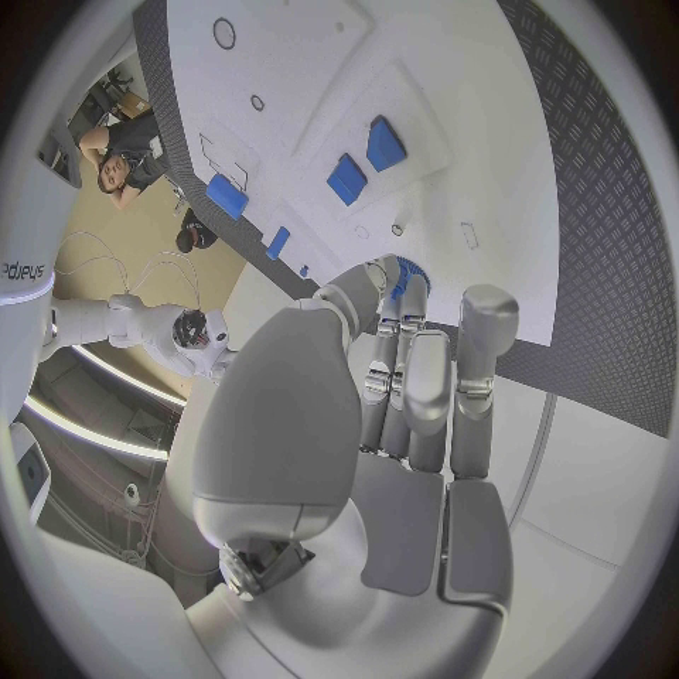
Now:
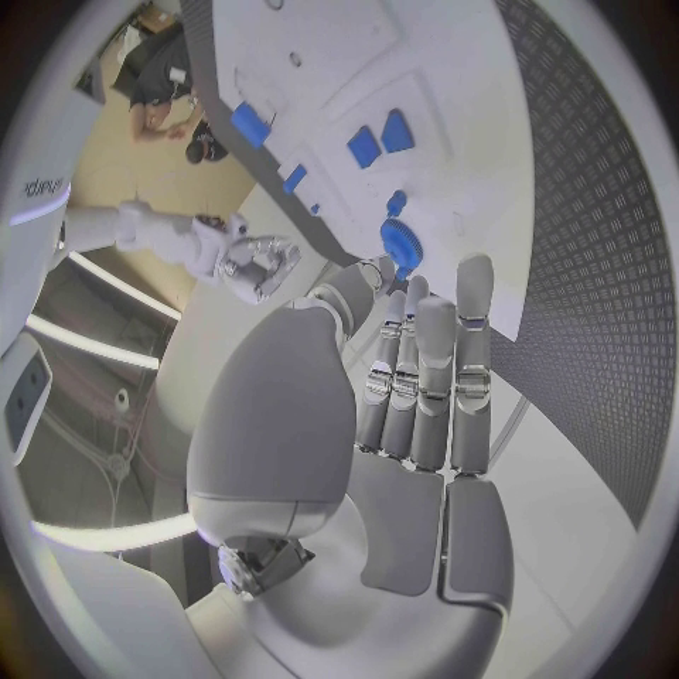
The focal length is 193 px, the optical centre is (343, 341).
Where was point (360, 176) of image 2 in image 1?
[346, 218]
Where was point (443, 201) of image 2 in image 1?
[448, 215]
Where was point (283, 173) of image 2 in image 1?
[266, 240]
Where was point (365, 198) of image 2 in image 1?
[356, 243]
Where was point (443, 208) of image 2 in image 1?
[449, 223]
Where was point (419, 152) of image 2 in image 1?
[413, 161]
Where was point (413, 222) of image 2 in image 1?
[415, 252]
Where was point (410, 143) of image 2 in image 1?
[402, 153]
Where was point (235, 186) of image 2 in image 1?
[226, 268]
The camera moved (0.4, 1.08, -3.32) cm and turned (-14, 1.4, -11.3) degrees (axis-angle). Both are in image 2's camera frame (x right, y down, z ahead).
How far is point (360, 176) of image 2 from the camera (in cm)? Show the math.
Match in image 1: (346, 218)
Lens distortion: too large to triangulate
Estimated depth ~ 17.8 cm
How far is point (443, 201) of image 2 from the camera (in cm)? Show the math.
Match in image 1: (448, 215)
Lens distortion: too large to triangulate
Estimated depth ~ 12.7 cm
